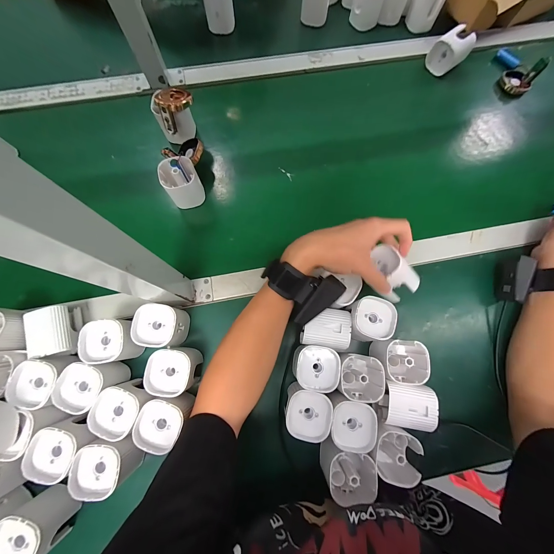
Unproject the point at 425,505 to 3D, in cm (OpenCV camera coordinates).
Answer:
(18.0, 27.7, 29.7)

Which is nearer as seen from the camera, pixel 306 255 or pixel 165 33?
pixel 306 255

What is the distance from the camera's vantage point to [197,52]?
0.533 meters

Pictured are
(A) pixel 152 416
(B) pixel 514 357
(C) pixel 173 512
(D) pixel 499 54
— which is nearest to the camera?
(C) pixel 173 512

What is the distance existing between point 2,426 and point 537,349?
69.1cm

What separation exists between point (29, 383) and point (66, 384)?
5.3cm

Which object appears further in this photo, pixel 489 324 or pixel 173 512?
pixel 489 324

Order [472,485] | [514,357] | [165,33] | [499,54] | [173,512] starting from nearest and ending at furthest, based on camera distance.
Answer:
[173,512] → [514,357] → [472,485] → [165,33] → [499,54]

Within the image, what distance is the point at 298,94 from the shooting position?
57.7 cm

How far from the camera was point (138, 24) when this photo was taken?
389 millimetres

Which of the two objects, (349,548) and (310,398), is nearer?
(349,548)

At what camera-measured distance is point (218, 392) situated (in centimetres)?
28.2

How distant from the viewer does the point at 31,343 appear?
0.324 m

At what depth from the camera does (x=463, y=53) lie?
0.484 m

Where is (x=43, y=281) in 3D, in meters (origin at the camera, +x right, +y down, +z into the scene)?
(-0.368, 0.008, 0.386)

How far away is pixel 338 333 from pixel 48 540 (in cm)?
41.2

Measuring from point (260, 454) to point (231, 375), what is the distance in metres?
0.104

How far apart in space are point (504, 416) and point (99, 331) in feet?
1.863

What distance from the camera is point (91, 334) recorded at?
12.55 inches

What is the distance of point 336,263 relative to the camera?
0.908ft

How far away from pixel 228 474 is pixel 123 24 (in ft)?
2.099

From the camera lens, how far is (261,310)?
289 millimetres

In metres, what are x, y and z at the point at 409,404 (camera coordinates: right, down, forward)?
(0.168, 0.162, 0.310)
